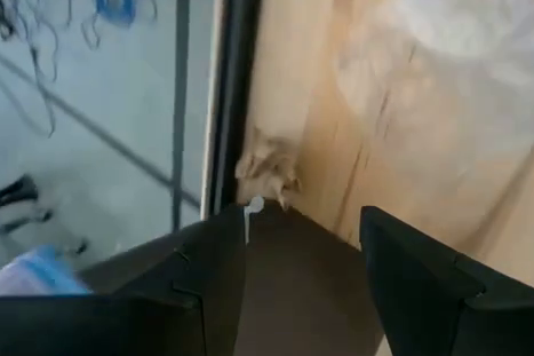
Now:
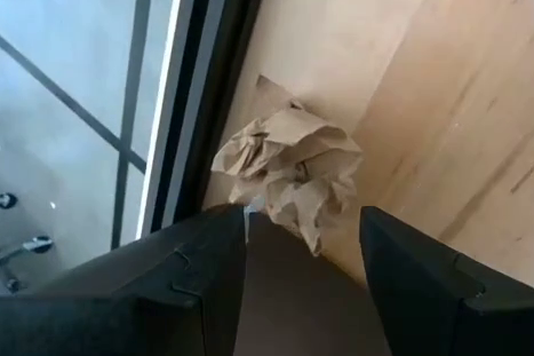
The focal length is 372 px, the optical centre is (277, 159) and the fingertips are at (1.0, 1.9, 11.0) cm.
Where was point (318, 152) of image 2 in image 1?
[279, 161]
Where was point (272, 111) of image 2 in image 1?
[260, 145]
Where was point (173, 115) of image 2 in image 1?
[214, 156]
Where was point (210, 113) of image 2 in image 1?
[233, 151]
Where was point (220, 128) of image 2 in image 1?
[239, 158]
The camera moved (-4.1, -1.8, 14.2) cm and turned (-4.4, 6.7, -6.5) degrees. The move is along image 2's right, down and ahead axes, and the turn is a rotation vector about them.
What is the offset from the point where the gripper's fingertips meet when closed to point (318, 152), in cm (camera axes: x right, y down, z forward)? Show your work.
Match in image 1: (279, 161)
Lens distortion: small
Corrected for the turn = (279, 161) rotated by (4.4, -6.7, 6.5) degrees = (237, 130)
Shift in x = 237 - 318 = -81 px
Pixels from centre = 237 - 277 = -40 px
Depth = (focal length × move right - pixels from centre × move ahead) / shift = (372 × (-4.1) - (-40) × 14.2) / (-81) = (-1525.2 - (-568)) / (-81) = -957.2 / (-81) = 11.8 cm
Right of the camera = (x - centre x) × depth / focal length = (318 - 277) × 11.8 / 372 = 1.3 cm
Down from the camera = (y - centre y) × depth / focal length = (152 - 159) × 11.8 / 372 = -0.2 cm
Offset = (right, down, depth) - fingertips = (1.3, -0.2, 11.8) - (1.0, 1.9, 11.0) = (0.3, -2.1, 0.8) cm
Between the fingers? no
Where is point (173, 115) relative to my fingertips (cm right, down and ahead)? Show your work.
Match in image 1: (214, 156)
Lens distortion: small
Corrected for the turn = (214, 156) rotated by (4.4, -6.7, 6.5) degrees = (170, 117)
Shift in x = 170 - 173 = -3 px, too small to triangulate
Depth by eye ≈ 15.4 cm
Right of the camera = (x - centre x) × depth / focal length = (173 - 277) × 15.4 / 372 = -4.3 cm
Down from the camera = (y - centre y) × depth / focal length = (115 - 159) × 15.4 / 372 = -1.8 cm
Offset = (right, down, depth) - fingertips = (-4.3, -1.8, 15.4) - (1.0, 1.9, 11.0) = (-5.3, -3.7, 4.4) cm
Between the fingers? no
